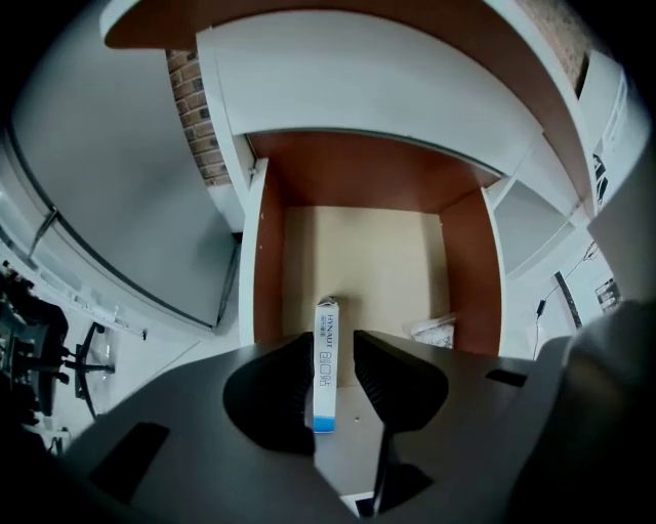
distance from the drawer @ <269, 266> to the spot at <459, 189> is roughly 26.9 centimeters
Between the drawer @ <269, 266> and the spot at <394, 259>, the object deeper in the scene is the spot at <394, 259>.
As far as I can tell, the spot at <245, 298> is 11.8 centimeters from the camera.
The depth offset of the spot at <311, 207> relative to the spot at <245, 205> is 9.9 centimeters.
The camera sees the spot at <250, 312> at a depth of 11.7 centimeters.
The camera's distance to the spot at <319, 172> comes out to 16.4 centimeters.
The depth of the spot at <459, 189> is 16.7 centimeters.
